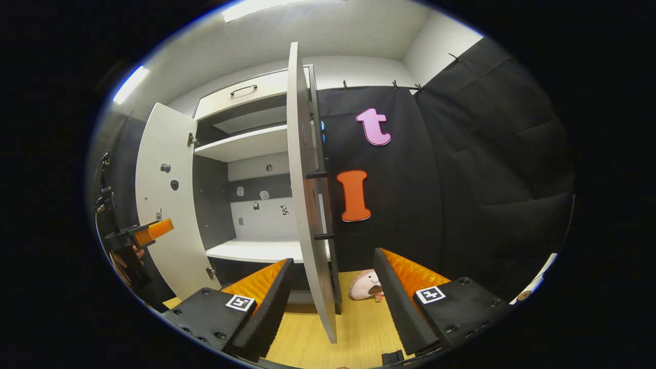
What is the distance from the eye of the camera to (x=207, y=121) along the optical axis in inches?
11.02

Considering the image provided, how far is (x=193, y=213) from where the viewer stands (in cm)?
24.8

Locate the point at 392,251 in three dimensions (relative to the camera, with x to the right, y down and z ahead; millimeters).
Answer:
(216, 244, 496)

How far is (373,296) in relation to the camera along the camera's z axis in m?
0.318

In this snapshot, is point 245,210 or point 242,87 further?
point 245,210

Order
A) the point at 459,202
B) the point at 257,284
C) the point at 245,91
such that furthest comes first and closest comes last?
the point at 459,202, the point at 245,91, the point at 257,284

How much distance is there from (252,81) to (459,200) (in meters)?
0.677

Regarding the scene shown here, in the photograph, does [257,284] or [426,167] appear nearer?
[257,284]

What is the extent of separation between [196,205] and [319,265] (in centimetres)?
30.8

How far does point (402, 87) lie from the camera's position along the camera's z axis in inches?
19.82

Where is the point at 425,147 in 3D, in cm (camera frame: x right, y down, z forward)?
(33.7, -16.1, 48.9)

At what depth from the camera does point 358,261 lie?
50.6 centimetres

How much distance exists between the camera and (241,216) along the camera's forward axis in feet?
1.367

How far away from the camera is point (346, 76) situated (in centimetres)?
62.2

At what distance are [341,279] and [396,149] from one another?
51.2 centimetres

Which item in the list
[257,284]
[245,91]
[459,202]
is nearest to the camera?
[257,284]

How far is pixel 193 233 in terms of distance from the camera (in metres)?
0.232

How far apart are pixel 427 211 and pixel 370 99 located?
50.3cm

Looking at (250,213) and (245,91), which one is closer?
(245,91)

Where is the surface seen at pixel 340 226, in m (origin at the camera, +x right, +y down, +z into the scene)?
(0.036, 0.137, 0.513)

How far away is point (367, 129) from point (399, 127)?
0.389ft

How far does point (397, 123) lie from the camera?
1.647 feet

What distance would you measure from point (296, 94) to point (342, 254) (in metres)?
0.529
